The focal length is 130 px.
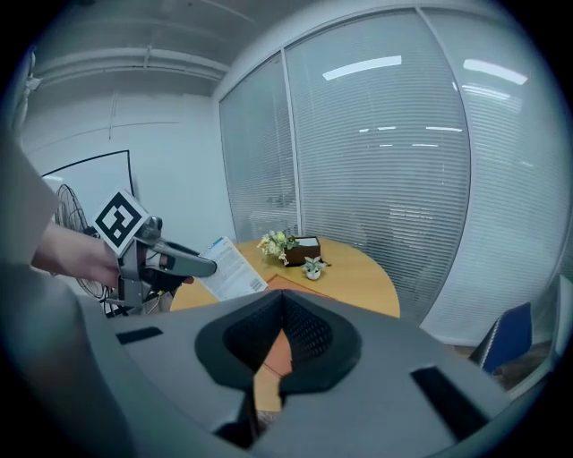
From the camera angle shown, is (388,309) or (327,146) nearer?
(388,309)

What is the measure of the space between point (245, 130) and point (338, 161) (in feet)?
3.344

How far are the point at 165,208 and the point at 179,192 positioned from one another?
25.0cm

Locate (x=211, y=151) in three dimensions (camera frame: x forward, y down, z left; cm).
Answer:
(148.2, -95.8, 95.3)

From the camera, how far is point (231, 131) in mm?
1320

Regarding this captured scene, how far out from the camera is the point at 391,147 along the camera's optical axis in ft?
1.854

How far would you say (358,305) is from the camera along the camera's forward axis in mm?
406

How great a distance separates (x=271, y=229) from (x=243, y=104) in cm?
135.8

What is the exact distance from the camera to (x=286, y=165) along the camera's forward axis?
1026 mm

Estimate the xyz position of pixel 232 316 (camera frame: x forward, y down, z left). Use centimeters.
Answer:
(6.2, 4.9, 2.9)

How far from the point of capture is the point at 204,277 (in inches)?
7.96

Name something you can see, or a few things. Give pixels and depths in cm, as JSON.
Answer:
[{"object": "package", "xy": [232, 267], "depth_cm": 23.2}]

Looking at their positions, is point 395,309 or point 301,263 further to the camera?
point 301,263

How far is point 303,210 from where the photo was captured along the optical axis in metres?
1.055

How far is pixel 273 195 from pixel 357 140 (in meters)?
0.796

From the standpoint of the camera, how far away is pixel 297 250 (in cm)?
66.0

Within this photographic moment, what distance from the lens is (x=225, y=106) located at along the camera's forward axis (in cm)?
126.0

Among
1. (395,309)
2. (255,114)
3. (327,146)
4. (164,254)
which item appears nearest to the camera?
(164,254)
